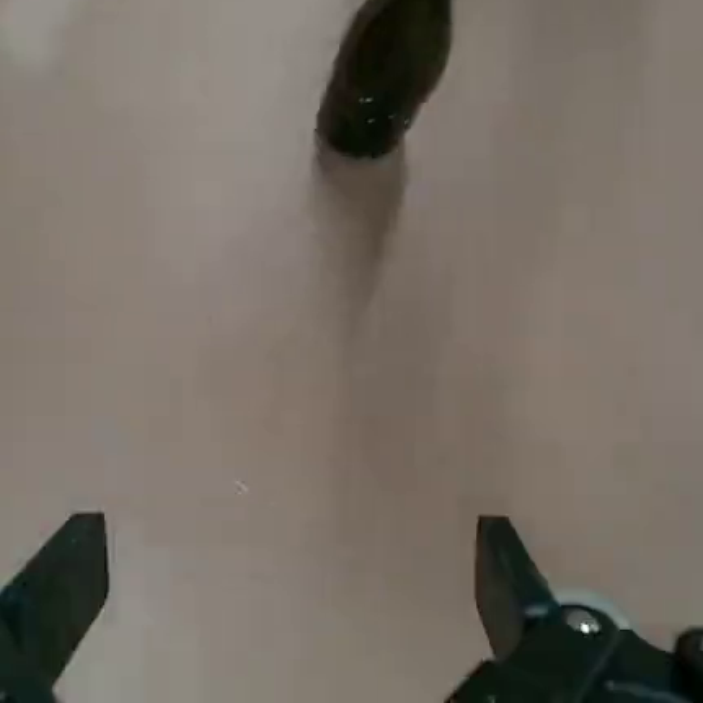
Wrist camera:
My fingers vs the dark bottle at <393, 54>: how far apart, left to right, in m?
Roughly 0.051 meters right for the dark bottle at <393, 54>.

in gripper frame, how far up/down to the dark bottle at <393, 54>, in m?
In the gripper's frame, the vertical correction needed to align with the dark bottle at <393, 54> is 0.207 meters up.

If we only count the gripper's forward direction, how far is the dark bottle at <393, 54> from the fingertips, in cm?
I'd say 34.3 centimeters.

